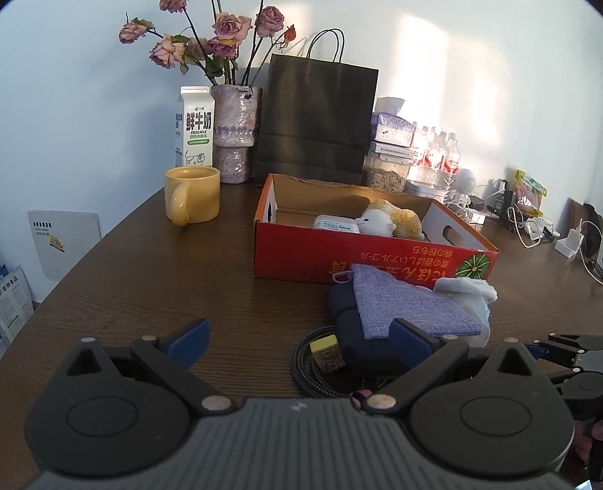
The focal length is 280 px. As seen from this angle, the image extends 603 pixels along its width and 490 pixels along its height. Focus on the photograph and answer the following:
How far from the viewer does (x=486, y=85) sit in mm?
632

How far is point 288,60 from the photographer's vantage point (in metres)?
0.538

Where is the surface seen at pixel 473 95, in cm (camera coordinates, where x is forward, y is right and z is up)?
(65.3, 54.1, 48.6)

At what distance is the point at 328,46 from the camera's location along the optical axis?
598mm

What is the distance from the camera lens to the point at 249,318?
0.267m

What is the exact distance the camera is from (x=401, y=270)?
0.325m

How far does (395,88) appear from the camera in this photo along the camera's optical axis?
0.656 meters

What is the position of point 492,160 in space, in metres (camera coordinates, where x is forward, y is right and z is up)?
(0.755, 0.653, 0.308)

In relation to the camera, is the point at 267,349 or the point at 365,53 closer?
the point at 267,349

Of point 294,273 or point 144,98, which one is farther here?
point 144,98

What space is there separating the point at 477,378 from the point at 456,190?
2.796 feet

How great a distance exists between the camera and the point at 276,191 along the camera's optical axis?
0.503 m

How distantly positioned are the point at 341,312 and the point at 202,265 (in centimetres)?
18.9

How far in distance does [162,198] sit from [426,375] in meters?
0.572

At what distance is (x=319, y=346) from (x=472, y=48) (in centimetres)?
94.9

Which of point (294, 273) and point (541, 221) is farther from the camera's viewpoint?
point (541, 221)

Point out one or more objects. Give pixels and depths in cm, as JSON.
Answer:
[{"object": "red box", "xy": [361, 261], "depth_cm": 31.5}]

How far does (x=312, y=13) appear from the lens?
0.548 meters
